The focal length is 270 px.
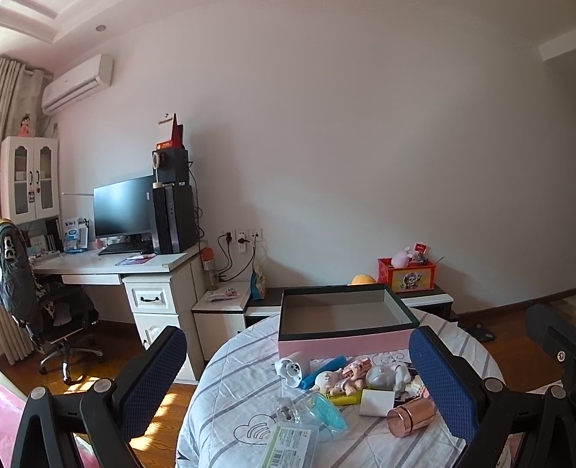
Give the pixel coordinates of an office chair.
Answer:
(40, 308)

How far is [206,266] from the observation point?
1.53 m

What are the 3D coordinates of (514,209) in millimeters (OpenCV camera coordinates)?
(1731, -221, 1513)

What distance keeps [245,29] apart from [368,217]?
1532mm

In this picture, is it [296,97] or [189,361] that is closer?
[189,361]

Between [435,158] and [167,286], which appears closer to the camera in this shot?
[167,286]

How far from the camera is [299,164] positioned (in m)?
1.56

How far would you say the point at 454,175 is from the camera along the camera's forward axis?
1517mm

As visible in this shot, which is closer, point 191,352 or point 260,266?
point 191,352

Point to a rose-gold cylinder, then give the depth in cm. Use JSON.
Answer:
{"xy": [411, 415], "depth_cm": 25.2}

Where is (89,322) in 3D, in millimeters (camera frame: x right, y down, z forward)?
(-1307, 552, 1330)

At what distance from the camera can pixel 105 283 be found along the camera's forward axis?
1.16 m

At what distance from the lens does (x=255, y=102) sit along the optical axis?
1.52 m

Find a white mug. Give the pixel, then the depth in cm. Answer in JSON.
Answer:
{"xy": [293, 369], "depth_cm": 40.8}

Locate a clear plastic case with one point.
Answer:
(289,454)

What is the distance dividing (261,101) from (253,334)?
4.648ft

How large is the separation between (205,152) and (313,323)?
1.35 metres

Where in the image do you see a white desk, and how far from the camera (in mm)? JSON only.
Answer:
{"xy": [127, 269], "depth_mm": 1143}

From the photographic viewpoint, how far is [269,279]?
1669 mm

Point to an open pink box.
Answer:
[345, 327]

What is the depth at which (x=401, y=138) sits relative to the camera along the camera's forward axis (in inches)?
59.34

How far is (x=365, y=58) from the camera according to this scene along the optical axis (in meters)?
1.44

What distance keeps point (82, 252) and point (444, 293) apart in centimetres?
252.8
